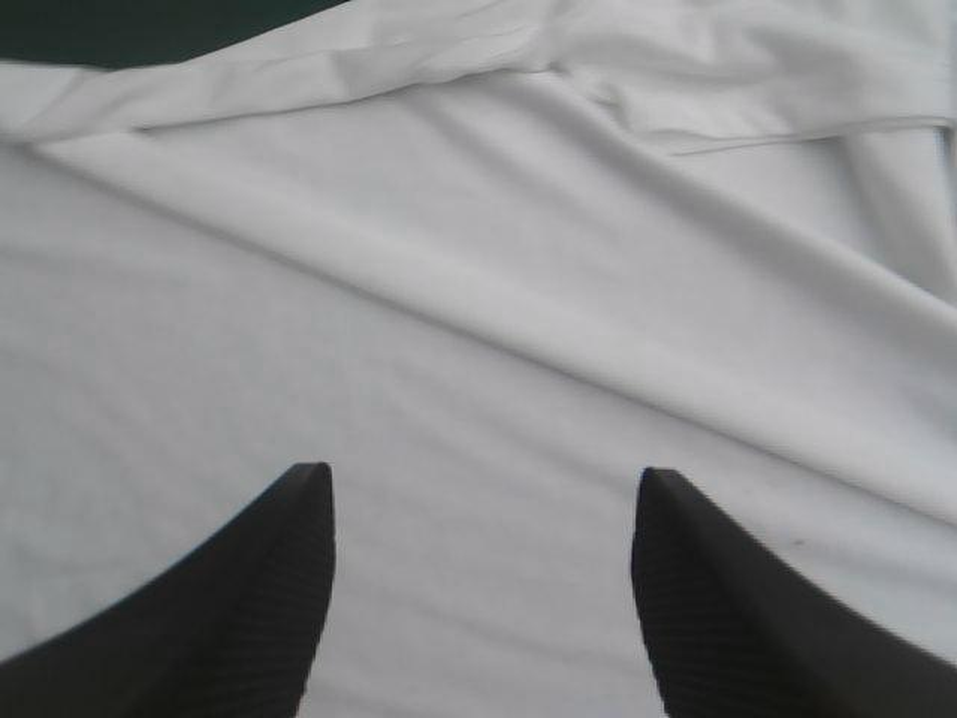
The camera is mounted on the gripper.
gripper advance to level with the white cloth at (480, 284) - 205 millimeters
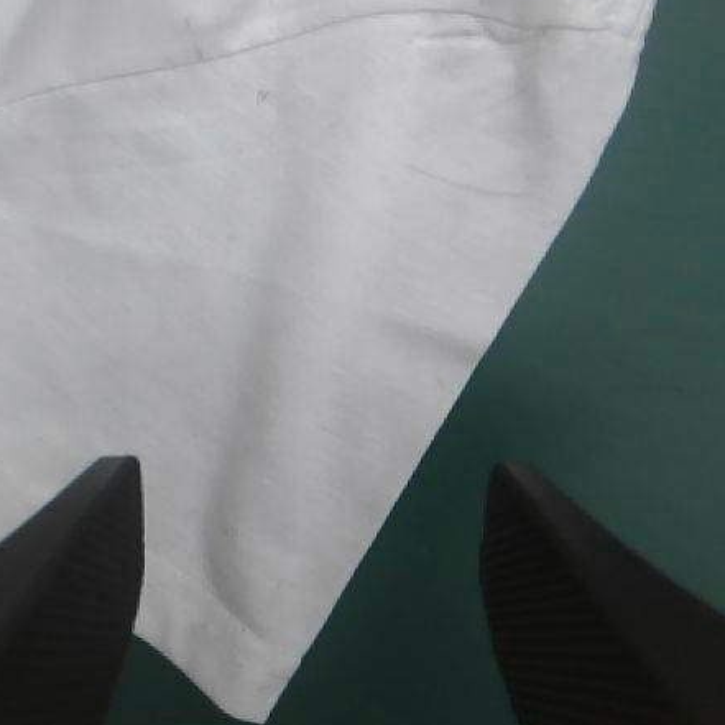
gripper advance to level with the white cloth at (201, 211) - 103 millimeters
